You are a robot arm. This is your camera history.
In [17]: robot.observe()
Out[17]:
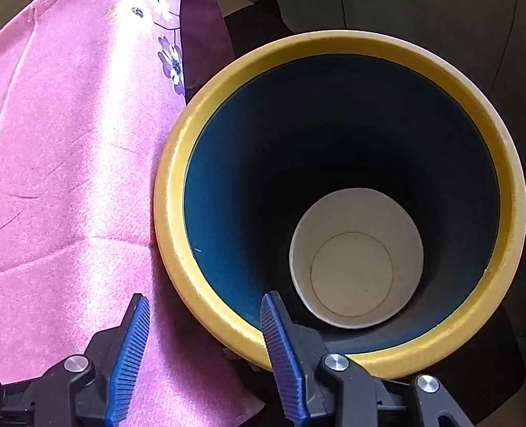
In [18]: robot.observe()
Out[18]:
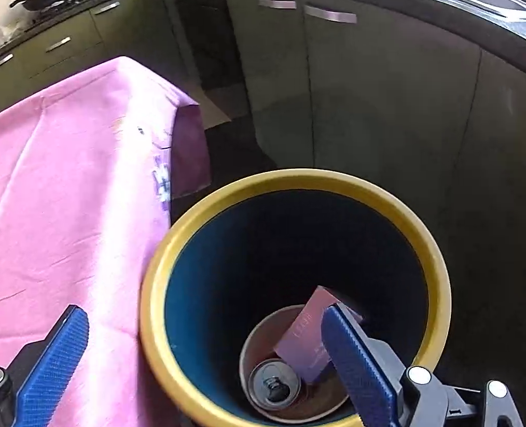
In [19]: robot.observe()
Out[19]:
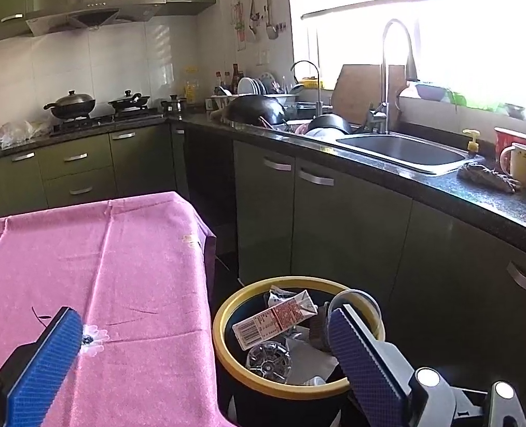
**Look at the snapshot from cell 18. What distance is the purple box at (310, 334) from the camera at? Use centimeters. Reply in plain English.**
Depth: 27.8 cm.

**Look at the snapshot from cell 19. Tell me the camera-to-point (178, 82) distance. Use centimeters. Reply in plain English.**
Maybe 232.6 cm.

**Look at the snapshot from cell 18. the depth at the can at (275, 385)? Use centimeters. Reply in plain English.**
The depth is 28.4 cm.

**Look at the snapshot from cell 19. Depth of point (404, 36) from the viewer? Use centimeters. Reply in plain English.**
82.8 cm, roughly.

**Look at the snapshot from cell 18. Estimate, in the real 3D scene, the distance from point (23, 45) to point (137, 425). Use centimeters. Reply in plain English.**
Approximately 188.2 cm.

